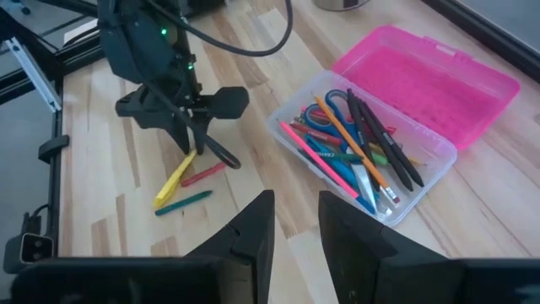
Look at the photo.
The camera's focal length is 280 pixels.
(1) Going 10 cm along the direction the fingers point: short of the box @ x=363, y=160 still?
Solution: Yes.
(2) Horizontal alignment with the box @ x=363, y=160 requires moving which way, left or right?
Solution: Right.
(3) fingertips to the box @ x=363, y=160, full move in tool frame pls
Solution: 10.6 cm to the right / 7.5 cm down / 22.8 cm forward.
